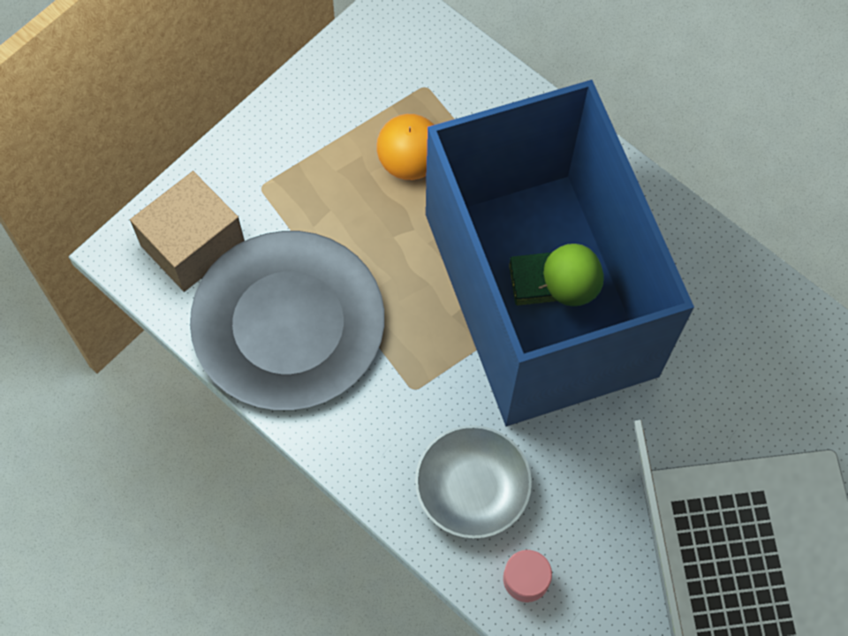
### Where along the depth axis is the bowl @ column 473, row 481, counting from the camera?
Roughly 1.61 meters from the viewpoint.

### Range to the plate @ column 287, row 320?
Approximately 1.69 meters.

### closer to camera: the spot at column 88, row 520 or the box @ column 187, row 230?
That would be the box @ column 187, row 230.

